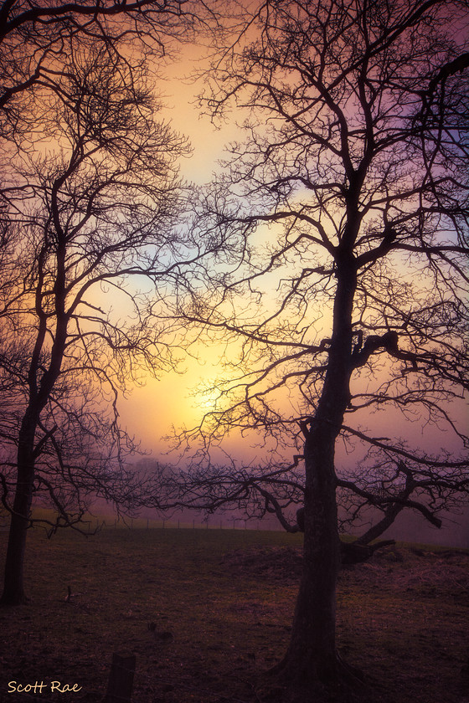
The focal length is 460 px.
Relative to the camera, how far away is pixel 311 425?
7.04 m

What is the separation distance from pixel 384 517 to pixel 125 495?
3833 mm

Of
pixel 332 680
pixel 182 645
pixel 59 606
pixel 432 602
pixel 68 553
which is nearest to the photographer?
pixel 332 680

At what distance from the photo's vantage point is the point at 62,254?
1028 centimetres

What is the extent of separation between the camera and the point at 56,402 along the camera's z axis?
973 centimetres

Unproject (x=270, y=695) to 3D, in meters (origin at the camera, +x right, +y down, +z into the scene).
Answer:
(0.47, 4.56, 6.05)

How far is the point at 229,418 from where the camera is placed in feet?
24.1

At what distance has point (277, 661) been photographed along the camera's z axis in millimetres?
8008

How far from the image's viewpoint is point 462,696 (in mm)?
6867

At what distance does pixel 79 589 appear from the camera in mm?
13766

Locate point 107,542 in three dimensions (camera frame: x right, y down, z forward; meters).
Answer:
(-6.53, 9.85, 23.53)

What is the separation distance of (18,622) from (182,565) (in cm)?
1033

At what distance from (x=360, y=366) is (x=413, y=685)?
5084 mm

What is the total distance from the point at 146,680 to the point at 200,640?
284cm

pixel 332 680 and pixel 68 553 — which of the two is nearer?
pixel 332 680

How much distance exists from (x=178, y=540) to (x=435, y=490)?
2121 cm

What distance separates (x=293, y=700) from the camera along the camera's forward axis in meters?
5.84

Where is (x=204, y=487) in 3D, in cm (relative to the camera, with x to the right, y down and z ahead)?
(-45, 204, 686)

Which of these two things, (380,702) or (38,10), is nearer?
(38,10)

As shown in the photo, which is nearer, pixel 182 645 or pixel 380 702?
pixel 380 702

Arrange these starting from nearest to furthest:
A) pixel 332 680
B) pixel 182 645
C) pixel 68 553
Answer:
pixel 332 680 → pixel 182 645 → pixel 68 553

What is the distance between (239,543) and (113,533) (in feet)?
25.0

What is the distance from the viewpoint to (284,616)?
1213cm
